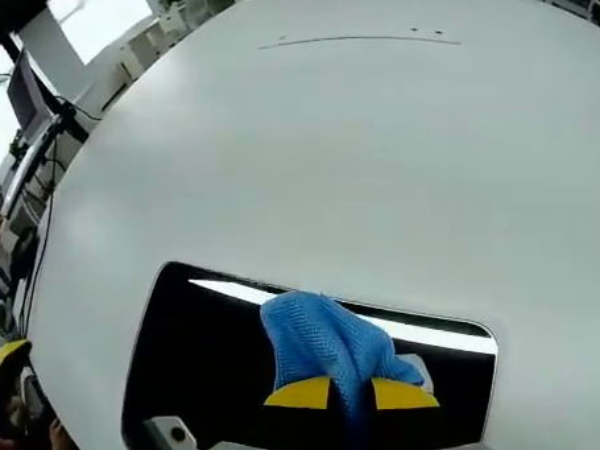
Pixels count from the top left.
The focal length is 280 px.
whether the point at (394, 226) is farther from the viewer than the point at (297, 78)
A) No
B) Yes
A)
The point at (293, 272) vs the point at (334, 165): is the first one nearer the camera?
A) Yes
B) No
A)
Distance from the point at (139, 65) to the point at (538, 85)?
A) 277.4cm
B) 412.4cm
B)
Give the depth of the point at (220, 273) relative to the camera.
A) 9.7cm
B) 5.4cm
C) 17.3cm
C)
